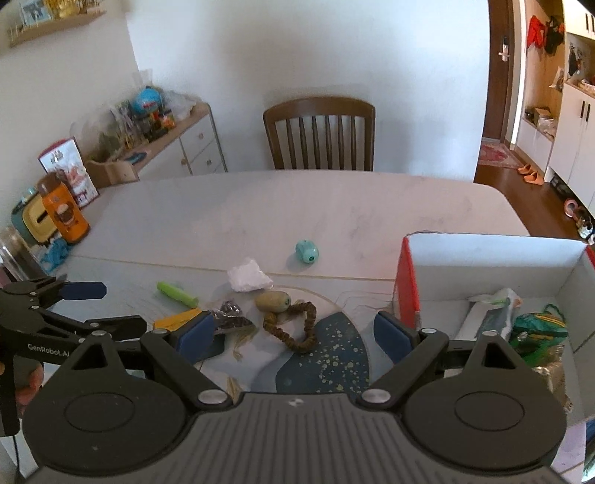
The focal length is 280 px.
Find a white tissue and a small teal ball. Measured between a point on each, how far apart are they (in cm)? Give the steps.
White tissue: pixel (246, 278), depth ≈ 37.4 cm
Small teal ball: pixel (306, 251), depth ≈ 39.7 cm
Difference across the image ≈ 9.0 cm
Depth difference = 39.7 − 37.4 = 2.3 cm
Straight-line distance = √(difference across the image² + depth difference²) = √(9.0² + 2.3²) = 9.3 cm
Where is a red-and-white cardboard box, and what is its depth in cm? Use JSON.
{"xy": [443, 269], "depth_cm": 28.7}
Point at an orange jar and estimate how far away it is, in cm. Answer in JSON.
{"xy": [58, 202], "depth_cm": 47.7}
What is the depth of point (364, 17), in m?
0.784
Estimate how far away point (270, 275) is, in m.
0.399
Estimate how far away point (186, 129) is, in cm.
100.4
